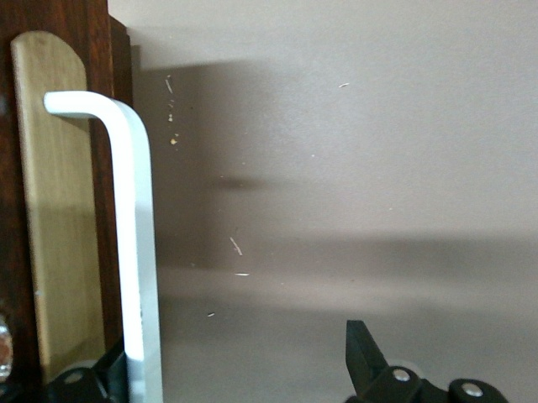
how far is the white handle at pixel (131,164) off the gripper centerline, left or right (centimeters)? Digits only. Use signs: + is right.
-3.8
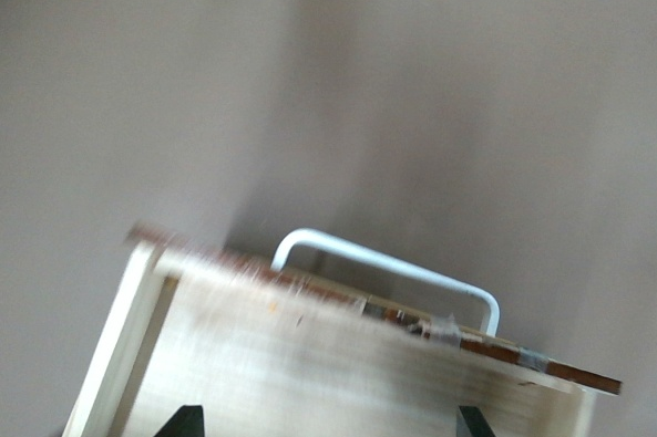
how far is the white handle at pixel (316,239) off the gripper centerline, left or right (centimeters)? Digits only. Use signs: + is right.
-2.4
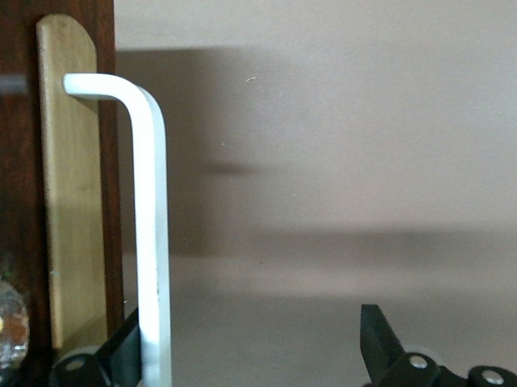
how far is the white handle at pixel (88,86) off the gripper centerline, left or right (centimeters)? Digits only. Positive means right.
-5.8
